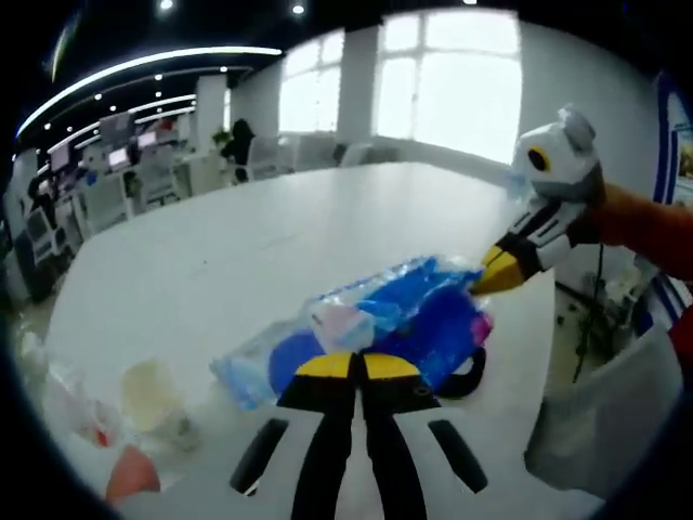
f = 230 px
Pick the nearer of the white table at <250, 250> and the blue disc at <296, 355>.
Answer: The blue disc
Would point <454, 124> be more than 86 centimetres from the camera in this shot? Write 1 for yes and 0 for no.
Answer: 1
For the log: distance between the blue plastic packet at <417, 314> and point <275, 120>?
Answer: Around 491.4 centimetres
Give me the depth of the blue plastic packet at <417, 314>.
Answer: Around 14.1 centimetres
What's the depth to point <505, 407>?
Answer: Around 18.6 centimetres
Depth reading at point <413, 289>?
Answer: Around 16.1 centimetres
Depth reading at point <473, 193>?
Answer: Around 109.5 centimetres
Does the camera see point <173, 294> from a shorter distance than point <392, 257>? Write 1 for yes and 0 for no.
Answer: 1
